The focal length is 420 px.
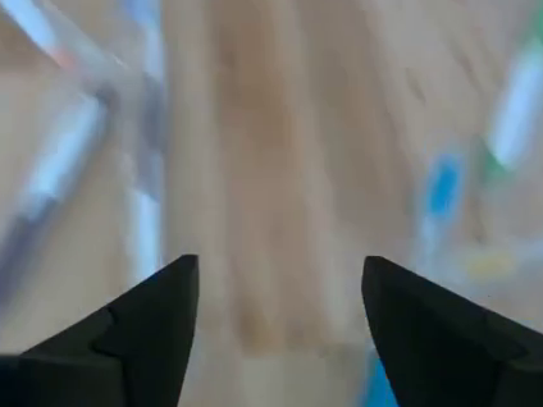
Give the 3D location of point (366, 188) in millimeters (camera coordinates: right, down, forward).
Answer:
(40, -6, 179)

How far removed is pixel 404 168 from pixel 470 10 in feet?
0.31

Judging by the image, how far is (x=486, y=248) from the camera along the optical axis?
0.17 meters

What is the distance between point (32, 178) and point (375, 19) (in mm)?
180

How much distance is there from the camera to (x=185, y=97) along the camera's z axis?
0.636ft

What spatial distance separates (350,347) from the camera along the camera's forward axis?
0.16 meters

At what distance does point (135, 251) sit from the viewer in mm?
168

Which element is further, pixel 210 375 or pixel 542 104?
pixel 542 104

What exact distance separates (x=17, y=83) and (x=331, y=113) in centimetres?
15.5

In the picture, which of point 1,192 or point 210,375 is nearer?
point 210,375

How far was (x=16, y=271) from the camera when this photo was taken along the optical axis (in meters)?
0.17

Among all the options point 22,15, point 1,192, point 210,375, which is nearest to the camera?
point 210,375

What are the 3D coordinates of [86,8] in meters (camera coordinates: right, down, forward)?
(-0.098, -0.104, 0.212)

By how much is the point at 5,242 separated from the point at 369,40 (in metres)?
0.19

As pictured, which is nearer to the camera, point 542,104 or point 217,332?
point 217,332

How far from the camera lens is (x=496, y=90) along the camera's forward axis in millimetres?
194

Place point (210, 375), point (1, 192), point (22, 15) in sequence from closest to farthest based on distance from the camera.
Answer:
1. point (210, 375)
2. point (1, 192)
3. point (22, 15)

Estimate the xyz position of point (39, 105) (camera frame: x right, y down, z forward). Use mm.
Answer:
(-113, -48, 193)

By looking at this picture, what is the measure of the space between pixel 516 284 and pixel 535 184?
4.4cm

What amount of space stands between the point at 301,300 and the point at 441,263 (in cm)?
5.7

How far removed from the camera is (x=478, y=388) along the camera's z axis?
0.06m

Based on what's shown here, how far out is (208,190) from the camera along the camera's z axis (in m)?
0.18

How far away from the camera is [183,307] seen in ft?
0.28
